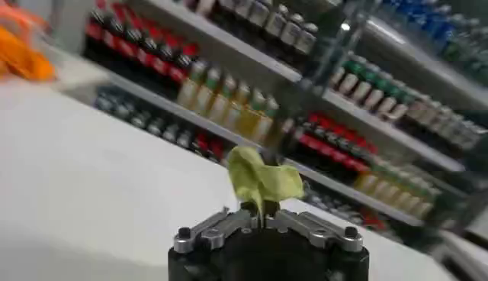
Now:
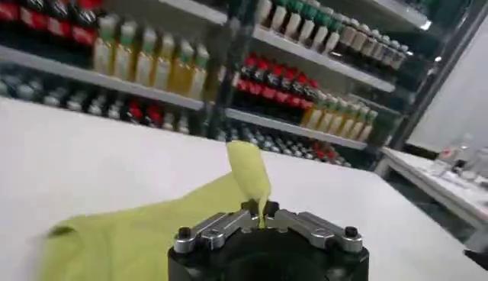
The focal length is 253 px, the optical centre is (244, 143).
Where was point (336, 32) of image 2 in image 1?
[404, 104]
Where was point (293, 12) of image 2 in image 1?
[362, 81]
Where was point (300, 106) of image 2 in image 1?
[355, 168]
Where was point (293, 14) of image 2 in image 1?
[362, 83]
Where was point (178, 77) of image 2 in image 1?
[246, 121]
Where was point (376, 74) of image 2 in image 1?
[441, 150]
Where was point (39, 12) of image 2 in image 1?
[150, 52]
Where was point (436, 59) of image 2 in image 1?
out of view
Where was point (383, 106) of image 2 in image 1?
[446, 185]
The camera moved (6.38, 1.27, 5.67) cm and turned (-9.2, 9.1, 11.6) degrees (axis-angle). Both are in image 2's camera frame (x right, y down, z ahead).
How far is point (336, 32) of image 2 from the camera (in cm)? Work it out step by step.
Same point in image 1: (404, 104)
Lens distortion: small
Corrected for the turn = (404, 104) rotated by (9.2, -9.1, -11.6) degrees = (344, 39)
Shift in x = 344 - 336 = 8 px, too small to triangulate
Depth by eye ≈ 116.5 cm
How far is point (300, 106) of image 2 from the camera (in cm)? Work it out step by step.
Same point in image 1: (355, 168)
Lens distortion: small
Corrected for the turn = (355, 168) rotated by (9.2, -9.1, -11.6) degrees = (309, 109)
Shift in x = 309 - 300 = 9 px, too small to triangulate
Depth by eye ≈ 125.9 cm
